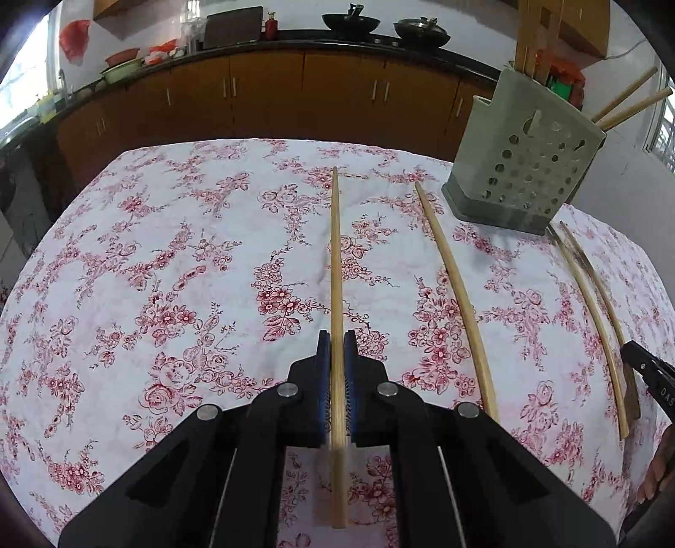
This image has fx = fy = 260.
Input: What's the z-distance of pixel (255, 334) from the camera?
Output: ~13.2 cm
Input: If I'm looking through this camera, how far away is pixel (451, 264)?
Output: ~17.5 cm
Input: Camera distance of pixel (241, 284)?
Output: ~15.1 cm
Input: What's the depth to pixel (392, 221)?
Output: ~20.2 cm
